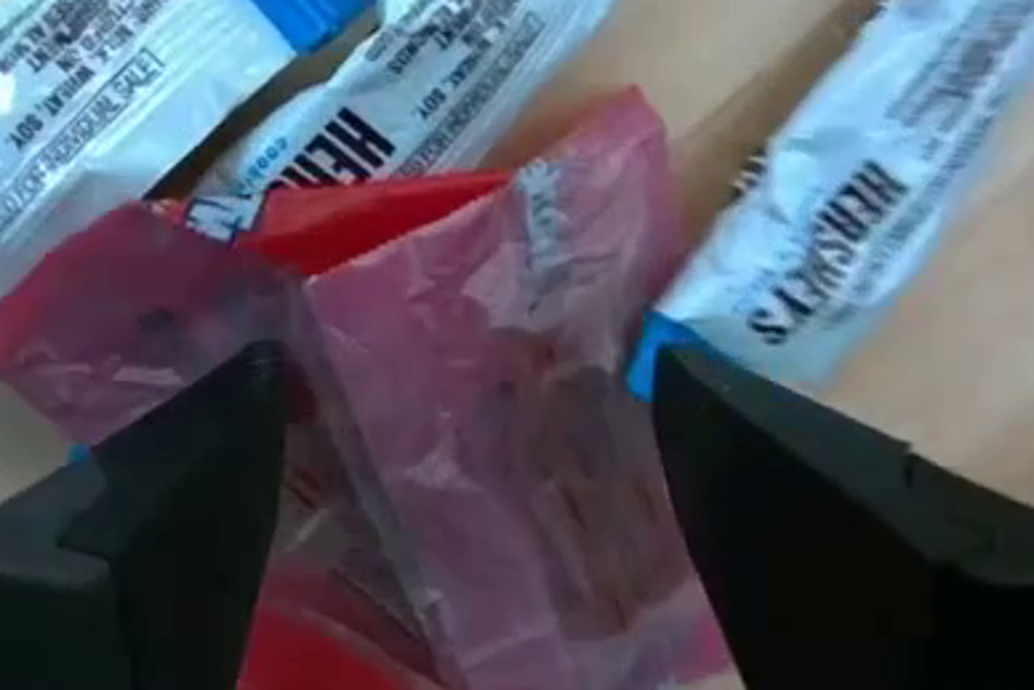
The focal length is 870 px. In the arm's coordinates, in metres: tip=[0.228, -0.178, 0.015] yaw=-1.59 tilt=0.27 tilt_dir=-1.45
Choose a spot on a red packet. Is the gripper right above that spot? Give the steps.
Red packet: at (467, 368)
Where the gripper would land: (473, 379)
Gap right in the image ≈ -0.003 m
Gap up in the image ≈ 0.004 m
Image right, in the arm's axes = (cos(yaw), sin(yaw)) = (cos(-1.59), sin(-1.59)) = (-0.019, -1.000)
Image up, in the arm's axes = (-sin(yaw), cos(yaw)) = (1.000, -0.019)
Move = gap right * image right + gap up * image up = -0.003 * (-0.019, -1.000) + 0.004 * (1.000, -0.019) = (0.004, 0.003) m
Target = tip + move = (0.228, -0.178) + (0.004, 0.003) = (0.232, -0.175) m
Length of the move = sqrt(0.004^2 + 0.003^2) = 0.005 m
Lined up (within 0.02 m)? 0.005 < 0.02, so yes
